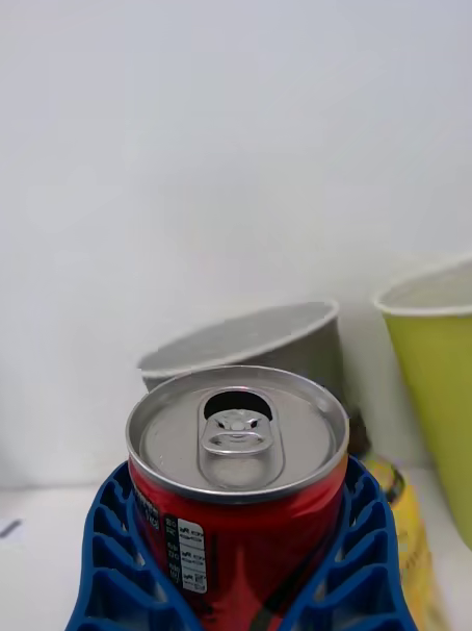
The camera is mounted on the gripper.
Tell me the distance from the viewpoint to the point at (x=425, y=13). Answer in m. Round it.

0.35 meters

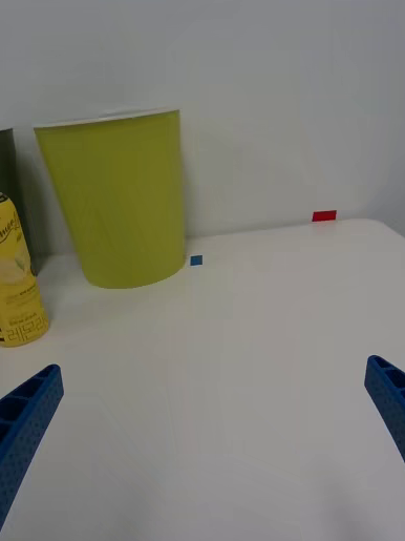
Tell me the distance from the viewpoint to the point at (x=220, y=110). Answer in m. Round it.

0.65 meters

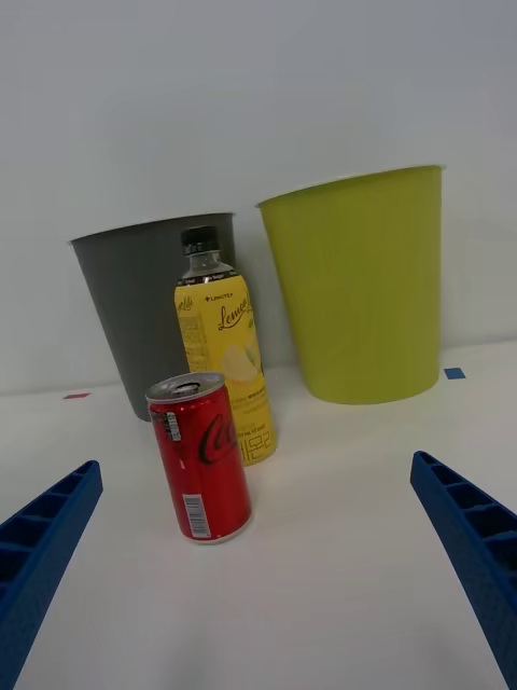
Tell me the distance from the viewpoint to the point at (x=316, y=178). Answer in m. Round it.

0.55 meters

